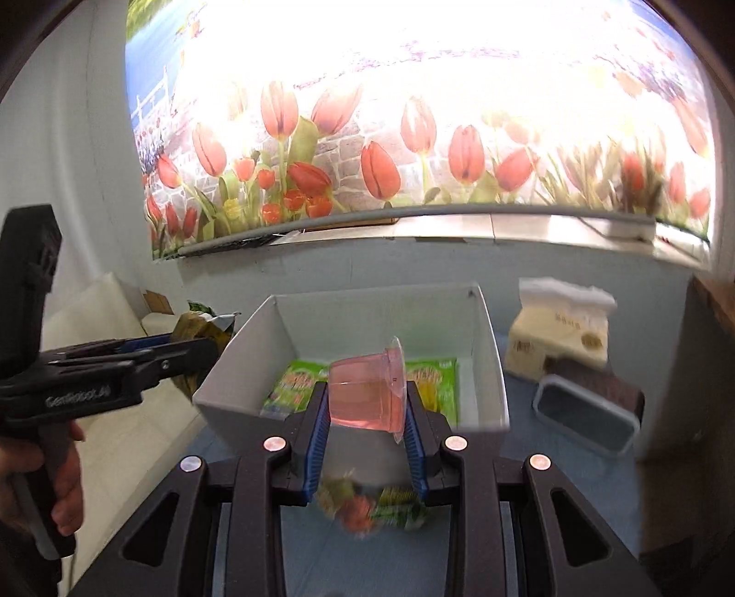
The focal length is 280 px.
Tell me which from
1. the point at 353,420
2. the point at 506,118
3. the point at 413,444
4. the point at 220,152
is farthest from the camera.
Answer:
the point at 220,152

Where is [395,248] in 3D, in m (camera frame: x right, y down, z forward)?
(0.061, -0.128, 0.509)

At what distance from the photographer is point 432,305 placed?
0.351 metres

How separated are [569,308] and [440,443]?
0.297 metres

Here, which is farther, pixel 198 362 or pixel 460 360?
pixel 460 360

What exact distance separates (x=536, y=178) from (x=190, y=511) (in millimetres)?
515

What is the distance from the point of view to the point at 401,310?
364 mm

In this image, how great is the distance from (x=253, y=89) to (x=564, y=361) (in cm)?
65.0

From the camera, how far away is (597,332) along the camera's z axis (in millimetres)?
257

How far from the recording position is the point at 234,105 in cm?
39.3

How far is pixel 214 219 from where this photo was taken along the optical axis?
1.858 feet

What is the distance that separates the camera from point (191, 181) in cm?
52.5

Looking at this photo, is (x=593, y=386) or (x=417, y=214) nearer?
(x=593, y=386)

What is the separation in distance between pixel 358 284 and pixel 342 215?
0.159 m

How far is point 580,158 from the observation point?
29.7 centimetres

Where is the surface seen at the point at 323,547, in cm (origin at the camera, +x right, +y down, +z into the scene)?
(-3.8, 22.2, 20.4)

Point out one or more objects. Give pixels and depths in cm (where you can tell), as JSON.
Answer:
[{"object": "white box", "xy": [487, 368]}, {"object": "dark lidded container", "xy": [588, 418], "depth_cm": 21.9}, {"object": "tissue pack", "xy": [560, 335], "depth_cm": 27.5}, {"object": "pink jelly cup", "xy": [367, 397], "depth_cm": 11.1}]

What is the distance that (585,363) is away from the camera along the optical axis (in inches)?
9.55
